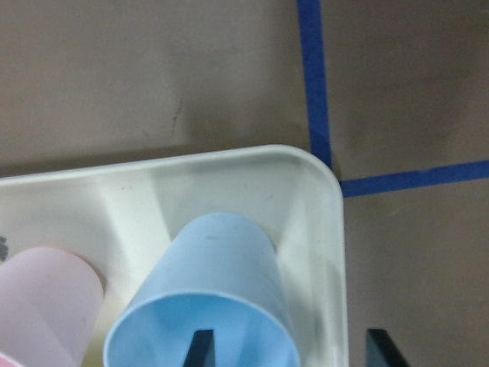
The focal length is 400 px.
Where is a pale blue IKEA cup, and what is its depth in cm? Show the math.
Pixel: (217, 279)
Edge pixels: (126, 310), (287, 310)
Apparent span = 287 - 126 = 161 px
Actual span ≈ 6.2 cm
Distance = focal length * actual span / apparent span = 400 * 6.2 / 161 = 15.4 cm
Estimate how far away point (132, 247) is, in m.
0.230
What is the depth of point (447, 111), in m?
0.199
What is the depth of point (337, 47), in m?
0.187
